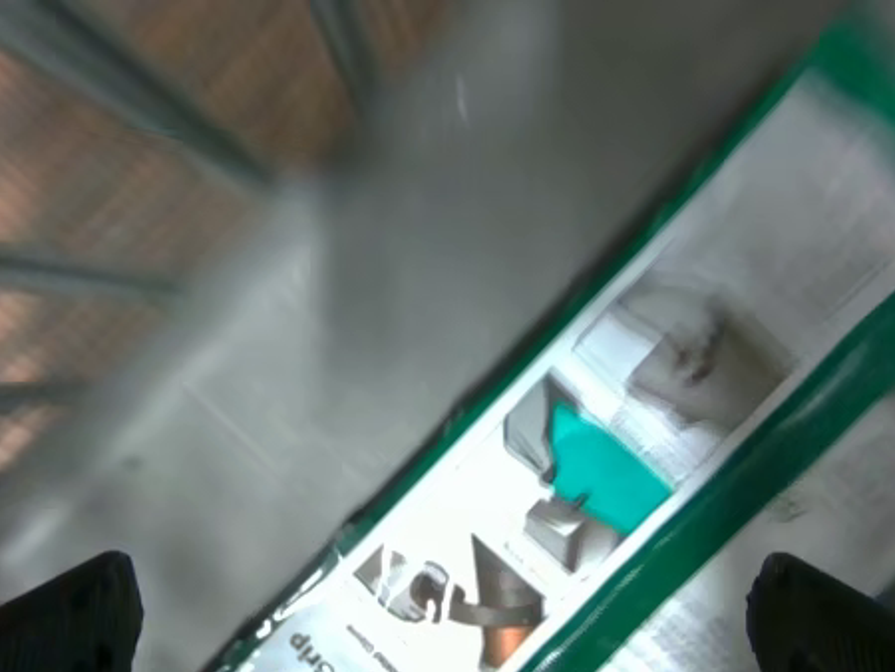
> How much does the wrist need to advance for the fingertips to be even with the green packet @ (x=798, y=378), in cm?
approximately 9.6 cm
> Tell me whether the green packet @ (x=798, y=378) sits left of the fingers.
no
